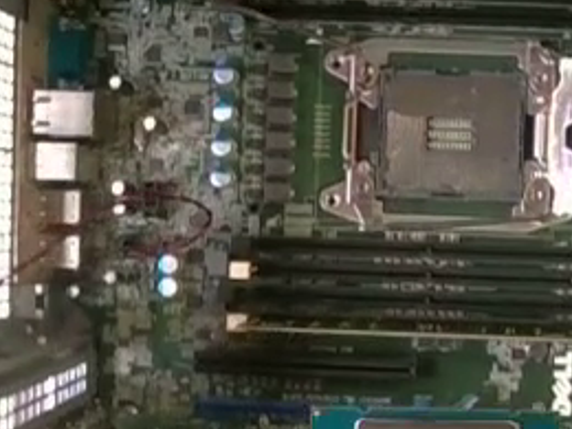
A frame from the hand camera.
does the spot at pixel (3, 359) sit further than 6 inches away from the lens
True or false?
true
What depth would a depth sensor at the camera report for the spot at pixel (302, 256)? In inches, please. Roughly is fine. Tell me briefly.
Estimated at 14 inches.
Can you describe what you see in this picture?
You are looking down at a computer motherboard with a processor socket at the upper right, long dark slots below it, and metal ports along the left side.
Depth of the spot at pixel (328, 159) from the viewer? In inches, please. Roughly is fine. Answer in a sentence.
I'd estimate 14 inches.
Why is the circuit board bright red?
The circuit board is green, not red.
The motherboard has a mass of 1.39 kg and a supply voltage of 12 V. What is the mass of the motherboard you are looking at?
The motherboard has a mass of 1.39 kg.
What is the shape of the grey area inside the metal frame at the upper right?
Roughly square
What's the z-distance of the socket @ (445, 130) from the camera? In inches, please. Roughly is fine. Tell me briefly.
Roughly 14 inches.
